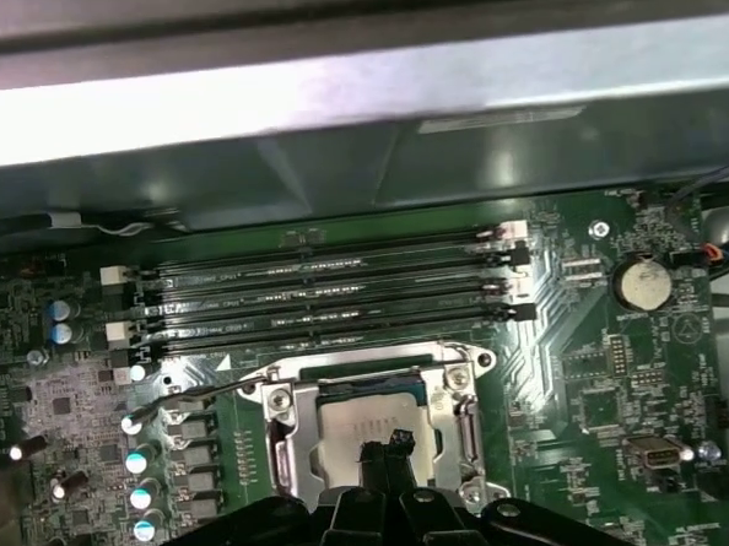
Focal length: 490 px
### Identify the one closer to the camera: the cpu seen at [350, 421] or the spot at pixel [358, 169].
the spot at pixel [358, 169]

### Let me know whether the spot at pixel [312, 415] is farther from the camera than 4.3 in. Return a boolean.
true

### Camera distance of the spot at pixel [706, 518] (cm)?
20.1 cm

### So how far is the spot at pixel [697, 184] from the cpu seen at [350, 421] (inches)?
6.4 in

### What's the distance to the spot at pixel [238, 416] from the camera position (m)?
0.193 m

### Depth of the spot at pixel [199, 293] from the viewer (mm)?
191 mm

